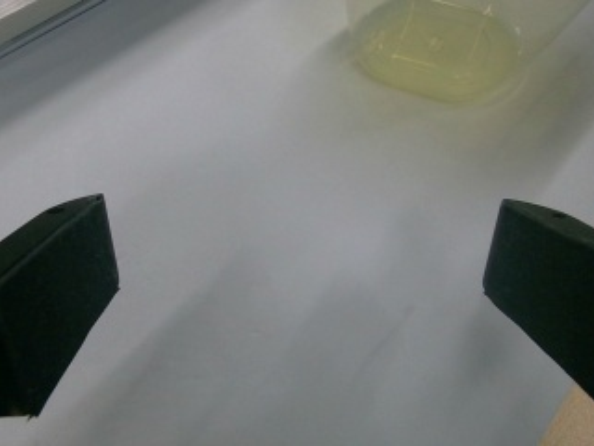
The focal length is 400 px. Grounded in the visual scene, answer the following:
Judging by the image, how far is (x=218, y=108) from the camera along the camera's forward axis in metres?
0.165

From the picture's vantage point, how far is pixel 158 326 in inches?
4.74

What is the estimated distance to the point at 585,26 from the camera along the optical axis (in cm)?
19.4

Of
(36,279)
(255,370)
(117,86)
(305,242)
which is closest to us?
(36,279)

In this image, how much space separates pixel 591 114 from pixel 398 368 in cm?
13.2

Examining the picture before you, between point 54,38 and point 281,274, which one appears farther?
point 54,38

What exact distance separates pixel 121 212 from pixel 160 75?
2.78 inches

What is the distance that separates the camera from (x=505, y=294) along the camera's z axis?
9.2cm

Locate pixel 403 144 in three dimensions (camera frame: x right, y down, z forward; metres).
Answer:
(0.041, -0.030, 0.158)

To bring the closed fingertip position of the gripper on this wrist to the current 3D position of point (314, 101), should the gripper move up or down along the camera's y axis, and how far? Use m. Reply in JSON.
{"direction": "up", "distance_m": 0.052}

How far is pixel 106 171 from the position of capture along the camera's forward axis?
14.8 cm

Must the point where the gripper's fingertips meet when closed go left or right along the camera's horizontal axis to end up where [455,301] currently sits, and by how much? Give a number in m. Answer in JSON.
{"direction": "right", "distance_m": 0.046}

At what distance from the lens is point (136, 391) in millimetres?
111

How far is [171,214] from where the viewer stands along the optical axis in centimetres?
14.0

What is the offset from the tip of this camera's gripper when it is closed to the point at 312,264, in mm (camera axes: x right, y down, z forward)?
(2, 12, 20)

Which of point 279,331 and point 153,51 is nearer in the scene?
point 279,331

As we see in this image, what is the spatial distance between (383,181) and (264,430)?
0.091 m

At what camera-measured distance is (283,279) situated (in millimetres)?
129

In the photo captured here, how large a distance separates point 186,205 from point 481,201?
10.4cm

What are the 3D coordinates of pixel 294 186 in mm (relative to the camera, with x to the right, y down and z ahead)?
(-1, -13, 147)

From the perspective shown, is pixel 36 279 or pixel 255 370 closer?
pixel 36 279

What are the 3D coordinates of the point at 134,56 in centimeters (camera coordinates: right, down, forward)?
(-7.5, -7.6, 18.0)

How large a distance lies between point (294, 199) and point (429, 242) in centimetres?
4.8

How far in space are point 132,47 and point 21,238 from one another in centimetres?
14.4

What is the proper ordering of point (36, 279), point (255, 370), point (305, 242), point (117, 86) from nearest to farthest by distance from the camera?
point (36, 279), point (255, 370), point (305, 242), point (117, 86)

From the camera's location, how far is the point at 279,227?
13.8cm

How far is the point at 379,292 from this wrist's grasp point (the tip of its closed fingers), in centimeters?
3.4
